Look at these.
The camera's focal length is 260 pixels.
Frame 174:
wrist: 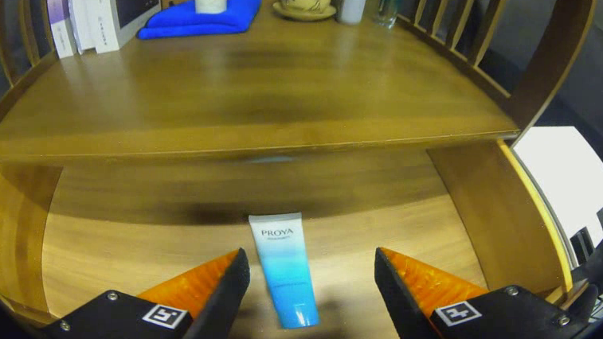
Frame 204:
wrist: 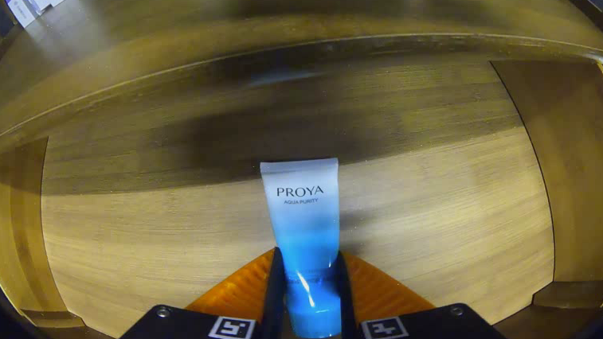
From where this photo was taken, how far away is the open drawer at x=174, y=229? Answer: 15.9 cm
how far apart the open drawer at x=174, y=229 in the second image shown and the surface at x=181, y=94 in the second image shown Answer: 11.7 cm
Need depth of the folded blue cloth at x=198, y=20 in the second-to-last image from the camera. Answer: 23.1 cm
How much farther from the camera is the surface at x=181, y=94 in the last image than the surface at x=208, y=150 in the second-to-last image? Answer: 4.3 cm
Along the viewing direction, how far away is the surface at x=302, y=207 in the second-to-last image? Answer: 24.4 cm
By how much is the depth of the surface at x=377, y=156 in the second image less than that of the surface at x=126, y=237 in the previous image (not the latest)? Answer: 3.1 cm
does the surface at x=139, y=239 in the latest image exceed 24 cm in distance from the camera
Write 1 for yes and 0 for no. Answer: 0
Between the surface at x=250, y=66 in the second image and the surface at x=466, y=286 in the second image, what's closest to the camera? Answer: the surface at x=466, y=286 in the second image
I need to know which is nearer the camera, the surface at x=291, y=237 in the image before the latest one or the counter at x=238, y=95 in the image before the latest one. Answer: the counter at x=238, y=95 in the image before the latest one
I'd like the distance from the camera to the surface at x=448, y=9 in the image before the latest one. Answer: 23.7 cm
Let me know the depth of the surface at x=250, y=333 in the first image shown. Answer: 16.7 cm
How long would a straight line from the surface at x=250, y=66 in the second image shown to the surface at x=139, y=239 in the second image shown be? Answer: 17.3 cm
